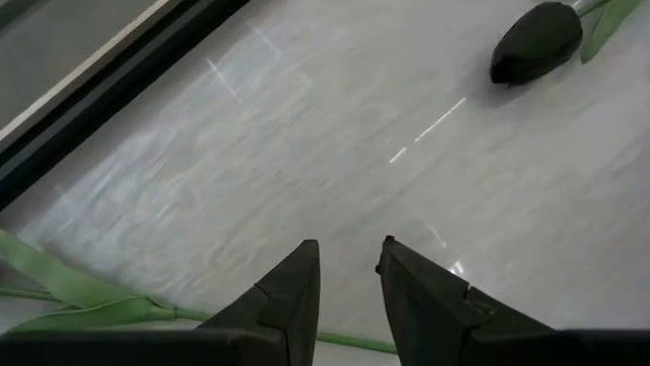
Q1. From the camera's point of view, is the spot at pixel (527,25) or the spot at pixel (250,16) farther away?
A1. spot at pixel (250,16)

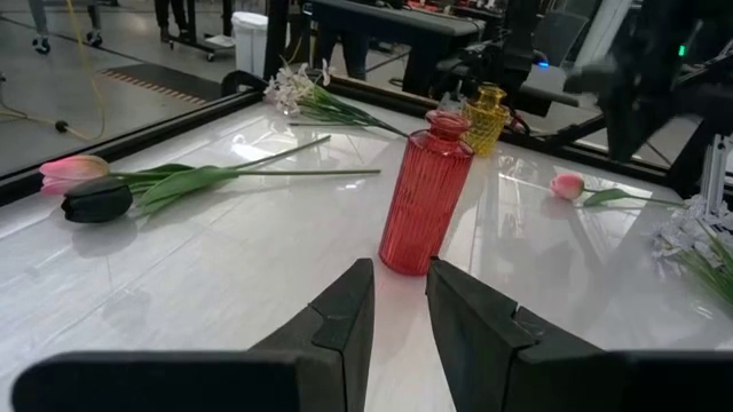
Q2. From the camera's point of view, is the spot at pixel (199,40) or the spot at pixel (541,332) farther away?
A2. spot at pixel (199,40)

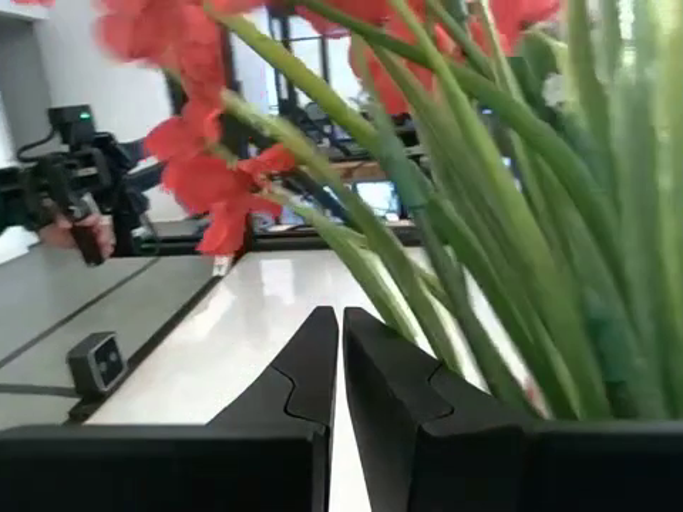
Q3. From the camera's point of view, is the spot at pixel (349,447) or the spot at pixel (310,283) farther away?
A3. spot at pixel (310,283)

